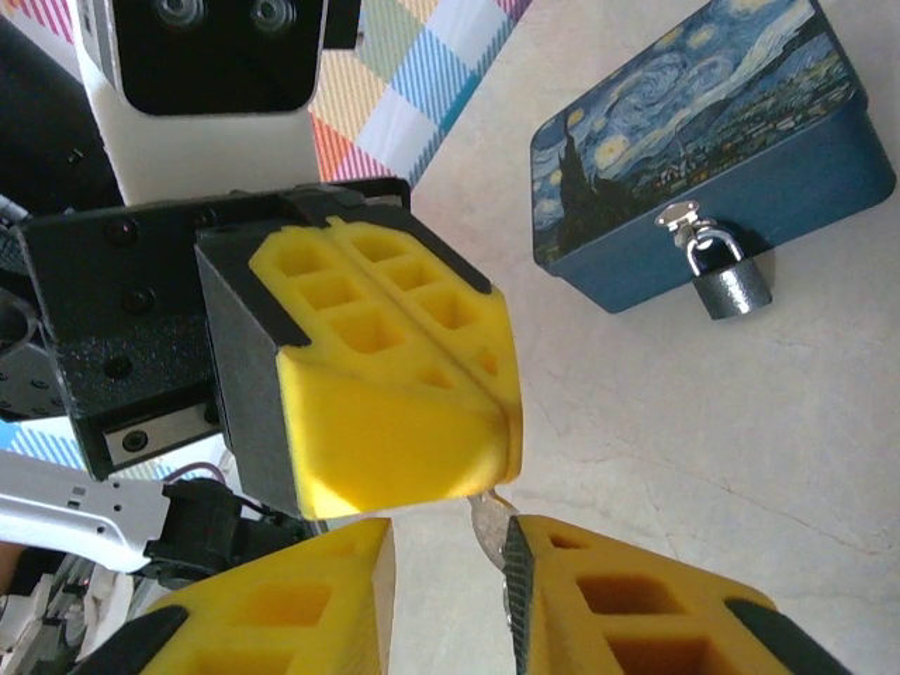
Q: In 3D, how far are the fingertips from the small grey padlock at pixel (733, 288) (centimetres)? A rough figure will do. Answer in JSON.
A: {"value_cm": 26}
